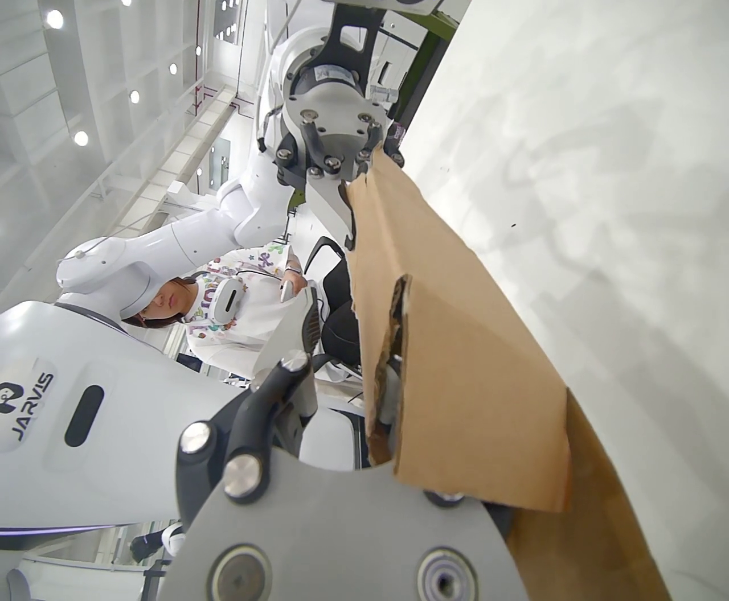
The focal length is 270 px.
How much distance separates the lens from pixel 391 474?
5.7cm

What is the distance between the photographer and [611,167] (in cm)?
18.2

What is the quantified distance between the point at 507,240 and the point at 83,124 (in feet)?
18.670

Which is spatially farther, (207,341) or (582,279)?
(207,341)

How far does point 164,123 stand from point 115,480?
21.114ft

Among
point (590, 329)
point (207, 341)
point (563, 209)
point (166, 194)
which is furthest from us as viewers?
point (166, 194)

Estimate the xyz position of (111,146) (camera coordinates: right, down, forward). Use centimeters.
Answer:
(-390.4, -209.1, 403.6)

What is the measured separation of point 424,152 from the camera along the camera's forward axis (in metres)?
0.459

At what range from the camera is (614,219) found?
0.176 m

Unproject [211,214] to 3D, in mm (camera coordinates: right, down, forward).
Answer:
(-266, -117, 483)

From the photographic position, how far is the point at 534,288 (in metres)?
0.228

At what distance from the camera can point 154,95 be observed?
4526 millimetres

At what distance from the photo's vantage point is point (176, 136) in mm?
5165

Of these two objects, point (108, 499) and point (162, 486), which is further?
point (162, 486)

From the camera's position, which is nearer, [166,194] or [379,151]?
[379,151]

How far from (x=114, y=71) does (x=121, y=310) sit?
216.98 inches

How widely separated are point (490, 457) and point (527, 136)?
11.88 inches

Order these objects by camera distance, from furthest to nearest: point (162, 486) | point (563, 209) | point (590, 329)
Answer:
point (162, 486), point (563, 209), point (590, 329)

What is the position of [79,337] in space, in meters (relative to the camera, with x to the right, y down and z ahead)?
(-0.360, 0.076, 0.325)

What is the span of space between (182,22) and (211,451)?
276.25 inches

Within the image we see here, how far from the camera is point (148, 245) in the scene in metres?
0.456

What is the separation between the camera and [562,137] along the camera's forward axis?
0.729 ft

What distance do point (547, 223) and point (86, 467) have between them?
53.8 centimetres
